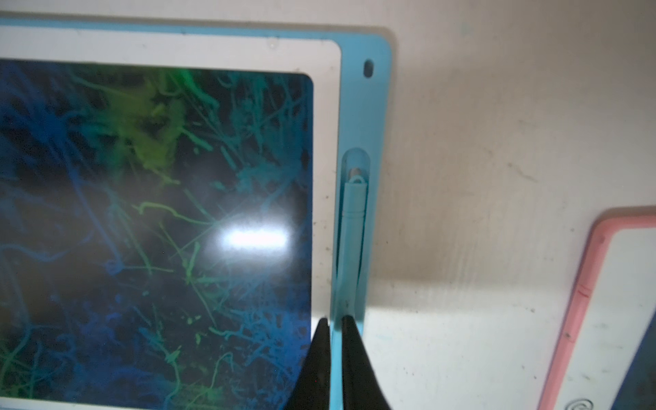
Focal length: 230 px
how much further forward from the gripper tips to the stylus @ (351, 244)
(Unit: mm) Roughly is fine.
-> 15 millimetres
What lateral and vertical jog brings the TCP onto the line toward the stylus @ (351, 244)?
[A] right by 9 millimetres, down by 31 millimetres
[B] right by 9 millimetres, up by 31 millimetres
-> B
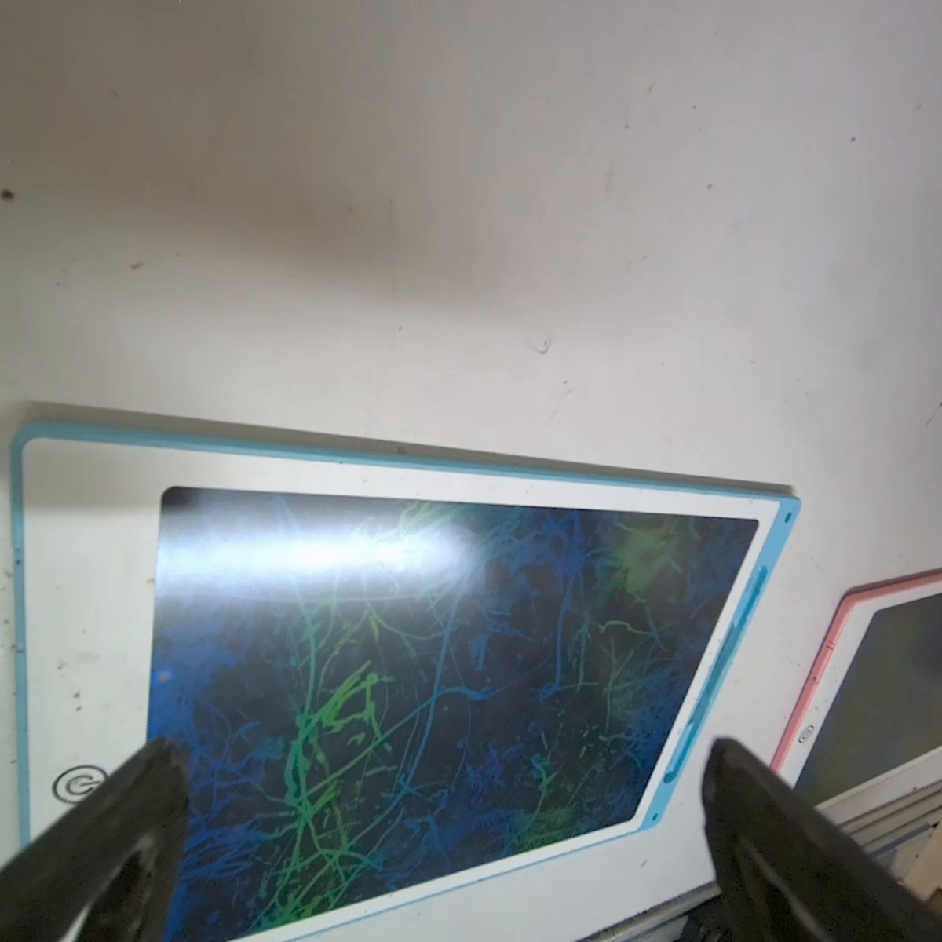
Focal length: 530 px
how much further forward from the gripper tips to the tablet @ (403, 652)
[A] 155 millimetres
[B] 72 millimetres
-> B
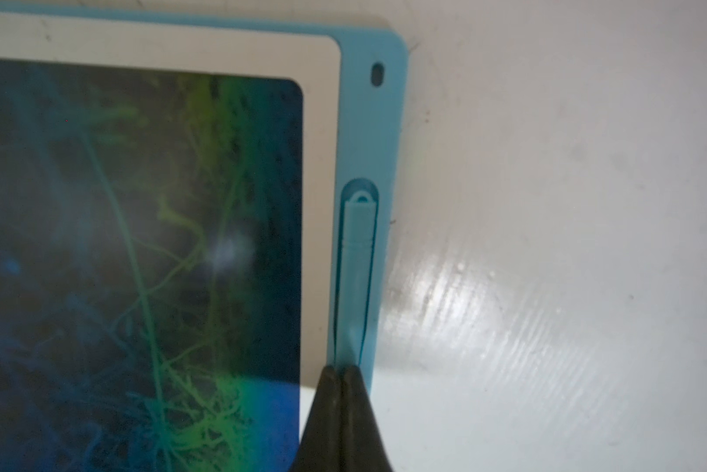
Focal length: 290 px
how much further forward from the gripper tips to the blue stylus @ (356, 272)
(Unit: mm) Roughly is fine.
-> 6 millimetres
